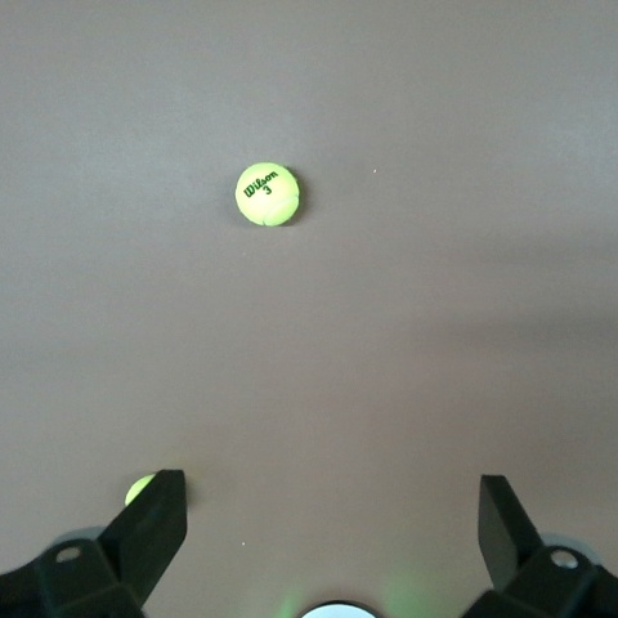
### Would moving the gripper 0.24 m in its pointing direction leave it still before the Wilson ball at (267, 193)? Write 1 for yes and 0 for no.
1

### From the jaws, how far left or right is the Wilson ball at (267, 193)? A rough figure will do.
left by 0.09 m

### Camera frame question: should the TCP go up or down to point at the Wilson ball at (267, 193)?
up

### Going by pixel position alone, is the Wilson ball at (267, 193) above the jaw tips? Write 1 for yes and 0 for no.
1

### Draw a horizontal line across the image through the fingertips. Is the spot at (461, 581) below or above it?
below

